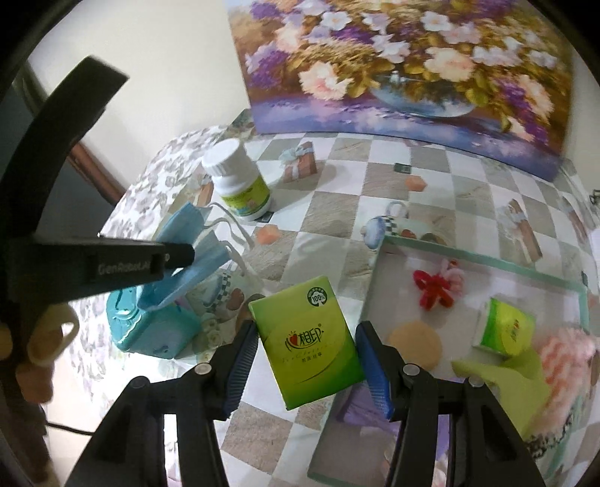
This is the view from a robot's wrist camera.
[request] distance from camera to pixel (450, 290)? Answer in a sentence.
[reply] Pixel (450, 290) lies at roughly 18.0 cm from the camera.
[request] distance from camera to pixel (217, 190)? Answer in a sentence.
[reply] Pixel (217, 190) lies at roughly 25.3 cm from the camera.
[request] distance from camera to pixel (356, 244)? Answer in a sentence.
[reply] Pixel (356, 244) lies at roughly 25.0 cm from the camera.
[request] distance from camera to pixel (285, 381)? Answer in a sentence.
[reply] Pixel (285, 381) lies at roughly 10.7 cm from the camera.
